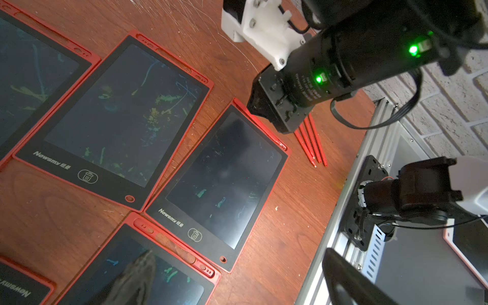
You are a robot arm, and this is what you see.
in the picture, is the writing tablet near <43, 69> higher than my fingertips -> yes
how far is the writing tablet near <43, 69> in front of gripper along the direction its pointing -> 0.174 m
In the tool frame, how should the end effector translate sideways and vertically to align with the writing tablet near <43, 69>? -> 0.246 m to the left, 0.083 m up
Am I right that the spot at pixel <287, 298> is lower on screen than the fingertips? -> yes
